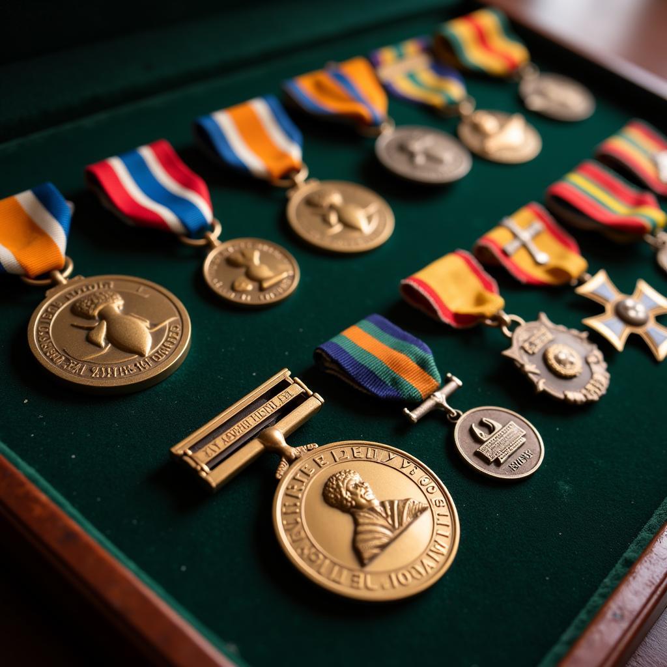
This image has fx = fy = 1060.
distance between the medal at x=333, y=497 and the multicolored striped ribbon at x=154, y=189:
9.8 cm
the medal at x=333, y=497 longest dimension:
5.6 cm
true width of the bronze medal at x=109, y=333:
3.5 cm
